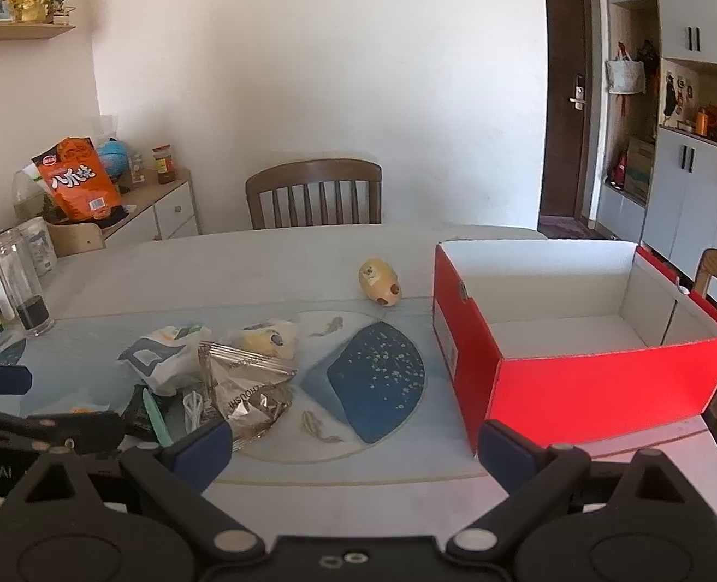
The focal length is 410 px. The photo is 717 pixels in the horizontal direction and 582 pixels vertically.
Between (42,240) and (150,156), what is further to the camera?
(150,156)

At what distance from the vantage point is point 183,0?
3.453 ft

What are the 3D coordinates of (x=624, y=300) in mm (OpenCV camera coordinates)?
(366, 5, 473)

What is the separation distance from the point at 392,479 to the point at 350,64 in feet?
4.210

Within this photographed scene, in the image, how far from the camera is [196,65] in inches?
46.55

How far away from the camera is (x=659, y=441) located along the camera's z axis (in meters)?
0.294

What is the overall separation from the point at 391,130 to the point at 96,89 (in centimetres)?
113.6

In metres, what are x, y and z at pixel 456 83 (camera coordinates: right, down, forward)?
(0.329, -0.712, 1.228)

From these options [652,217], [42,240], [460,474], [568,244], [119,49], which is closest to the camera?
[460,474]

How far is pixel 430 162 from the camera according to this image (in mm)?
1369

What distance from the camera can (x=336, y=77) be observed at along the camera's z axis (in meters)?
1.228

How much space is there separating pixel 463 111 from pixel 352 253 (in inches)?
34.92

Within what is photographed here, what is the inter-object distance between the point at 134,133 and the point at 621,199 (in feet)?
9.747

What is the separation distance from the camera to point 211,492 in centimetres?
29.0

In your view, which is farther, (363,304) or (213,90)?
(213,90)

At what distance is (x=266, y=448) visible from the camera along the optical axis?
0.333 meters

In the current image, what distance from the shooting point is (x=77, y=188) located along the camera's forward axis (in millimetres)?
806

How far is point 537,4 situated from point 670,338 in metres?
1.289

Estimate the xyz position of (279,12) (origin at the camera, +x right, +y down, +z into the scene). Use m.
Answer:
(-0.258, -0.937, 1.107)

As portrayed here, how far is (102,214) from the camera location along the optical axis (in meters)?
0.880

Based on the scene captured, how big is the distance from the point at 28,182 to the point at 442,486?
45.38 inches

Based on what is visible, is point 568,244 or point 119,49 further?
point 119,49

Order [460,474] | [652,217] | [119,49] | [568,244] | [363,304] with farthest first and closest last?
[652,217]
[119,49]
[363,304]
[568,244]
[460,474]
